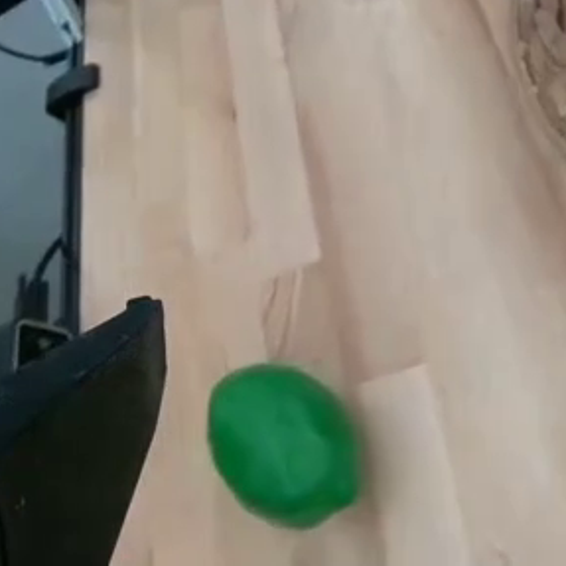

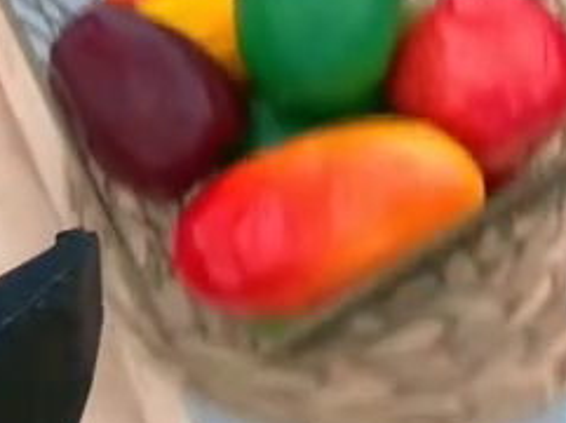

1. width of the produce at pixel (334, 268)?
0.061 m.
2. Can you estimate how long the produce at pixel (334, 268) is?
0.116 m.
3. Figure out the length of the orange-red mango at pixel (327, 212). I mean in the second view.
0.115 m.
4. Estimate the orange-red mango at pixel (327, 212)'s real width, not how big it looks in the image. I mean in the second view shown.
0.059 m.
